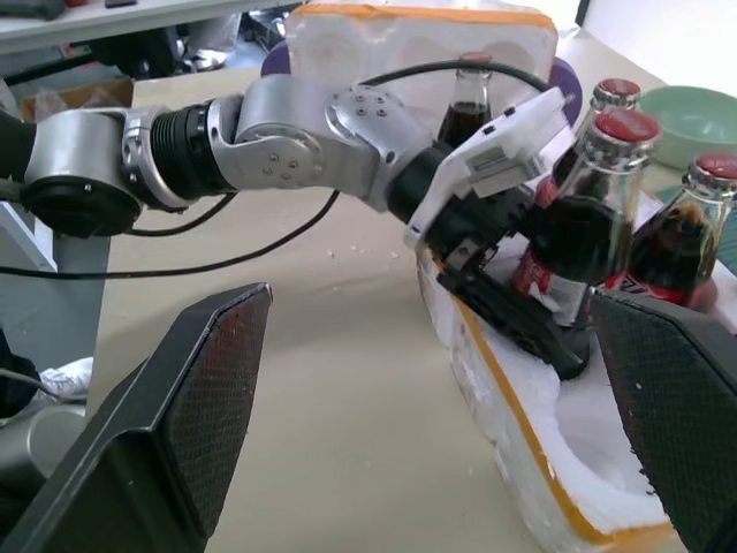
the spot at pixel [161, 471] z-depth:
6.0cm
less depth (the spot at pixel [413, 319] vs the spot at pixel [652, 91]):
the spot at pixel [413, 319]
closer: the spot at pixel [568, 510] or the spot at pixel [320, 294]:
the spot at pixel [568, 510]
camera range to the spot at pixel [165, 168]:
27.4cm
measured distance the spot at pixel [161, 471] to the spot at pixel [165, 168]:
25.1cm
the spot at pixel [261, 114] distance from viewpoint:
25.4cm
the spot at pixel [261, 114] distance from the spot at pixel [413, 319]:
21.7cm
